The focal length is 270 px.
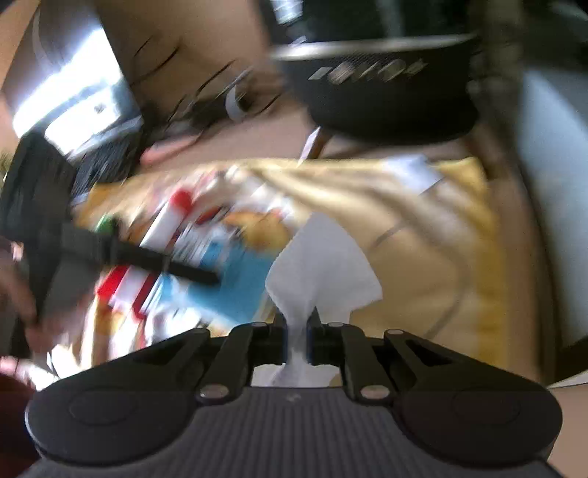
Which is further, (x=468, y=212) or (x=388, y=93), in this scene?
(x=468, y=212)

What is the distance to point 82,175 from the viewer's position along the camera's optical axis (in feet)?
1.63

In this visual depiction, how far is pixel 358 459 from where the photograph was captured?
0.04 metres

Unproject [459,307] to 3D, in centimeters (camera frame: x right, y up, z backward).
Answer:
(11.4, -4.2, -16.6)

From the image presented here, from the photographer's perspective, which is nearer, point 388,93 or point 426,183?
point 388,93

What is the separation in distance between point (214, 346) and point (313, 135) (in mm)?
255

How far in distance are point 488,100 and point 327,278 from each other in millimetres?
321

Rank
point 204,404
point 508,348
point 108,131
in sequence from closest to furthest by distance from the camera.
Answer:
point 204,404 → point 508,348 → point 108,131

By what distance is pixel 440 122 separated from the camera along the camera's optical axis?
190 mm

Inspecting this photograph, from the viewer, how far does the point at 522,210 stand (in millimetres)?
187

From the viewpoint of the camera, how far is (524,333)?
13.7cm

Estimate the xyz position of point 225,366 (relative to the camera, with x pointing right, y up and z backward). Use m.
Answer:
(-0.018, -0.030, -0.065)

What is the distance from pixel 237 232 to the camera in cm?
26.8

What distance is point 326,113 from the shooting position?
21.4 centimetres

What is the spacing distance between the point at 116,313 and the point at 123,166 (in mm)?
329

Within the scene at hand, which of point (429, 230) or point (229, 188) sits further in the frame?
point (229, 188)

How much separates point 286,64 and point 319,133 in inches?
3.71

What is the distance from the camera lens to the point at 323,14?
0.14m

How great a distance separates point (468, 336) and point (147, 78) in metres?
0.67

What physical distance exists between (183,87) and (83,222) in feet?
1.12

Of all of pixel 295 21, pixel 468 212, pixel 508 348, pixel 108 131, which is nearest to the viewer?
pixel 508 348

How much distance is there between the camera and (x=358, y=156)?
0.29 metres

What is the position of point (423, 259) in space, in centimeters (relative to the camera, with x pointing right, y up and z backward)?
(9.7, -0.8, -19.5)
